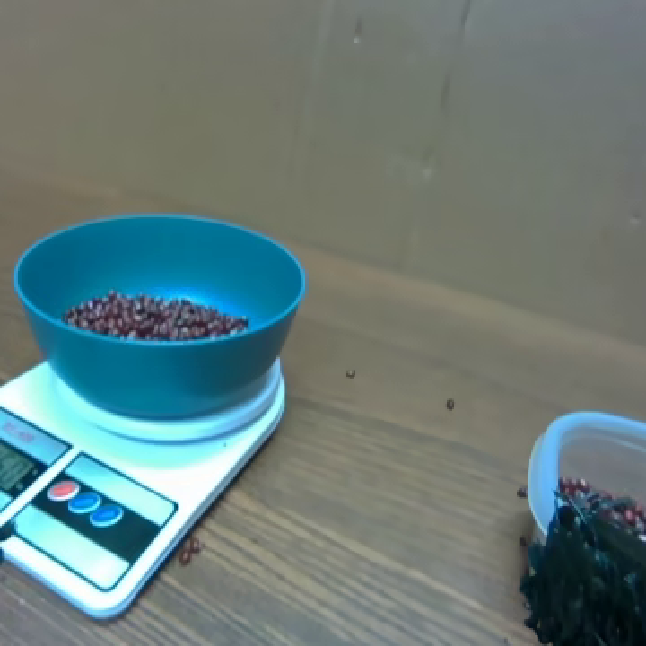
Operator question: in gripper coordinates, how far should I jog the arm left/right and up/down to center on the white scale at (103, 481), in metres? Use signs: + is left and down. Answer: +0.086, +0.134
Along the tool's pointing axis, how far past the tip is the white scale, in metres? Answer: 0.171
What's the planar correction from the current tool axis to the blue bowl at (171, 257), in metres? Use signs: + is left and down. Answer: +0.070, +0.063
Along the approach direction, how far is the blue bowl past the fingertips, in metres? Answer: 0.331
